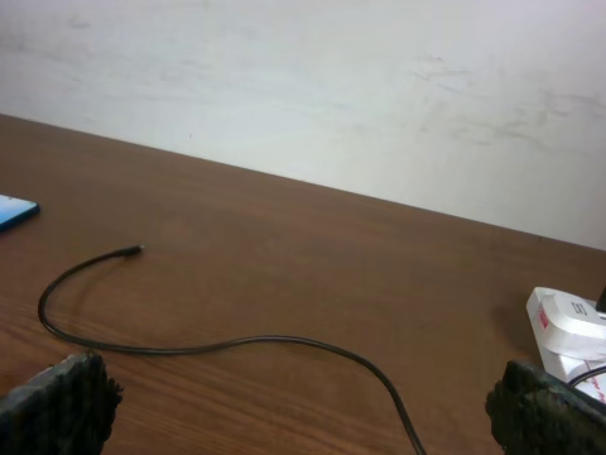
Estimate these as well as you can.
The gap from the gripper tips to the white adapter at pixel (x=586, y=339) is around 321 mm.
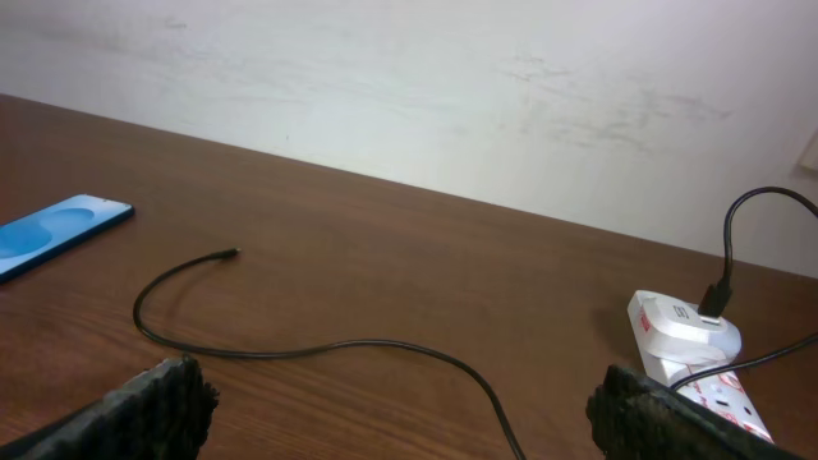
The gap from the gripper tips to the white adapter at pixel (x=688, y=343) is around 322 mm.
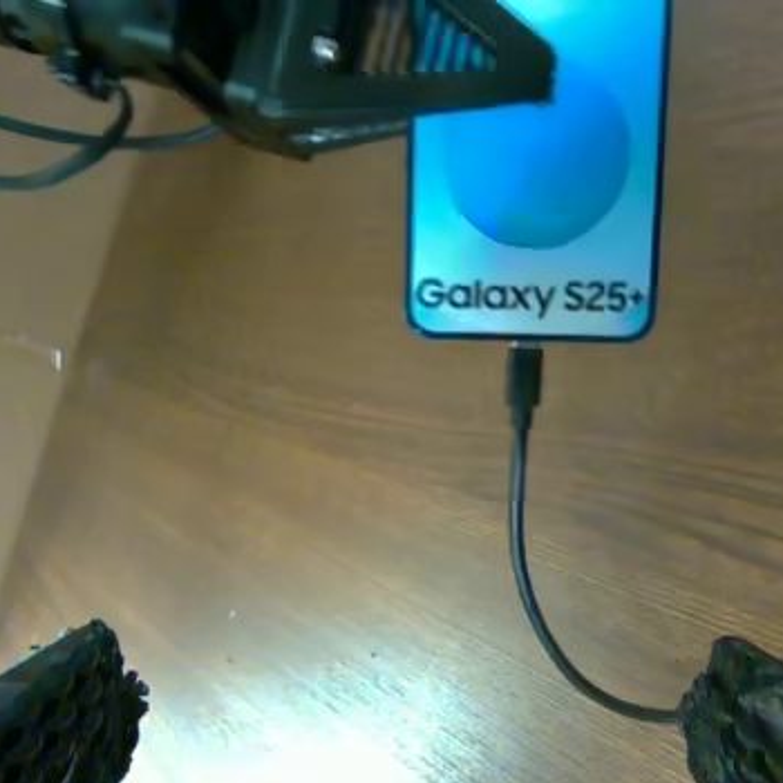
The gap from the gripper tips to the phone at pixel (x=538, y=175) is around 158 mm.
